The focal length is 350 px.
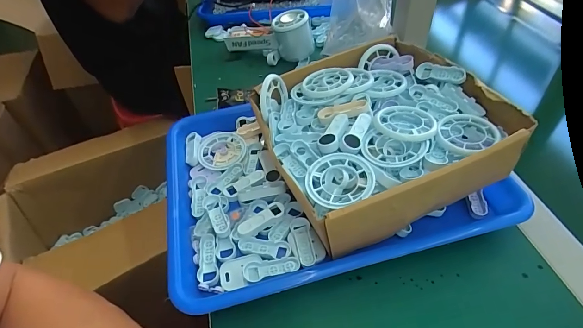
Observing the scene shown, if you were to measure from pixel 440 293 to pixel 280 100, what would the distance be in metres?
0.247

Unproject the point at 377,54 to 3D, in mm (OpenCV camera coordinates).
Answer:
(98, -125, 393)

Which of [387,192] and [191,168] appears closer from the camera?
[387,192]

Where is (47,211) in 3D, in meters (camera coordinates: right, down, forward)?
(-0.504, 0.099, 0.714)

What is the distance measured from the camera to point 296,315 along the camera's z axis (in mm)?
302

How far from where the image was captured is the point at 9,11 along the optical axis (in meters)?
1.036

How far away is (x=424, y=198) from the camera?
0.278 m

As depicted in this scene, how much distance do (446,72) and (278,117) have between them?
180mm

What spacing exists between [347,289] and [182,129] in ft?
0.895

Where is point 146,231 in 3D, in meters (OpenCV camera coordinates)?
(-0.262, 0.122, 0.624)

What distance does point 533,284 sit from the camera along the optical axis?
11.47 inches

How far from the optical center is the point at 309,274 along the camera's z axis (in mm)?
287

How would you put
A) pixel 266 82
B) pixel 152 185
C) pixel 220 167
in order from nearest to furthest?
pixel 266 82
pixel 220 167
pixel 152 185

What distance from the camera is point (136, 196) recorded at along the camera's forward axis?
2.794 feet

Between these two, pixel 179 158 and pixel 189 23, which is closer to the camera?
pixel 179 158

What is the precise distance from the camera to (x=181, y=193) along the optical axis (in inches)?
14.86

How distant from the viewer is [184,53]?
70.7 centimetres

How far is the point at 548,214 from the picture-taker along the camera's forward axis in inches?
12.41

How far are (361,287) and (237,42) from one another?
438 millimetres

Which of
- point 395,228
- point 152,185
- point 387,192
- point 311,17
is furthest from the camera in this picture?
point 152,185

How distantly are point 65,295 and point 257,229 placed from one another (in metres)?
0.163

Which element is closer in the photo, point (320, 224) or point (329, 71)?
point (320, 224)

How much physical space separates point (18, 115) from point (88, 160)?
643 mm
